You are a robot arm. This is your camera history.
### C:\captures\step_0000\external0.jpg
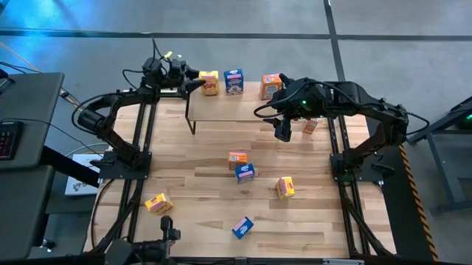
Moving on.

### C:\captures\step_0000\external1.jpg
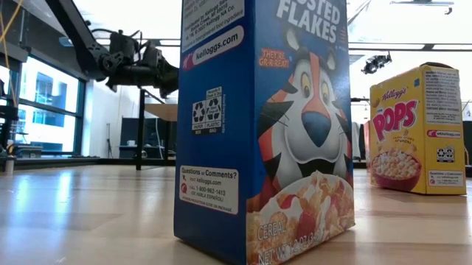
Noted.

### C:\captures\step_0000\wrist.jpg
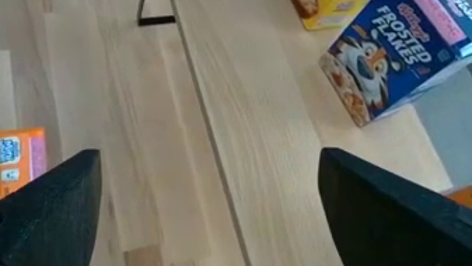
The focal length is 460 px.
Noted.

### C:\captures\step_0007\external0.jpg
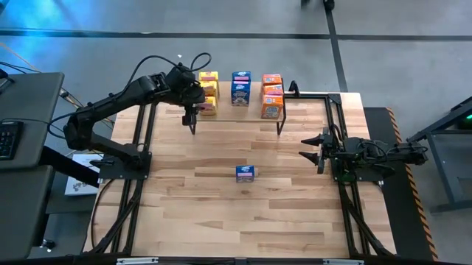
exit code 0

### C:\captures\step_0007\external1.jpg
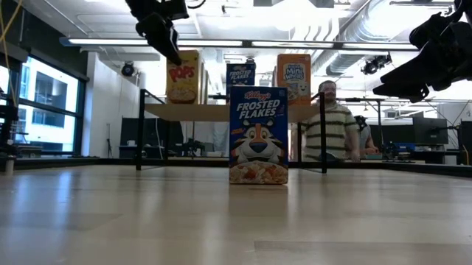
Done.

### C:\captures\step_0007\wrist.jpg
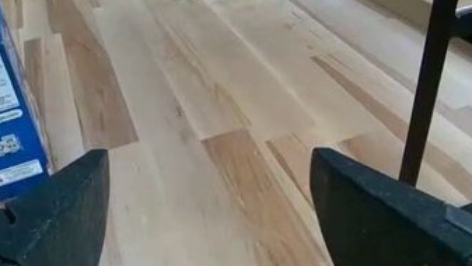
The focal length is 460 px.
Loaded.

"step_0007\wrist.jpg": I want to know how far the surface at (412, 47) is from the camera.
44.4 cm from the camera.
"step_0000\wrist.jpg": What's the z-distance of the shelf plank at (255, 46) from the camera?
Close to 41.5 cm.
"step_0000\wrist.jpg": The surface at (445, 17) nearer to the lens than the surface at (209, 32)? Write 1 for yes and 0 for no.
1
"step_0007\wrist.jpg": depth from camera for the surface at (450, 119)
I'd estimate 36.4 cm.
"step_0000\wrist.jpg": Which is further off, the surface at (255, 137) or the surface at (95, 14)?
Looks like the surface at (95, 14).
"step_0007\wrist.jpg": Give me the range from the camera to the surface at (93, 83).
Looks like 42.4 cm.
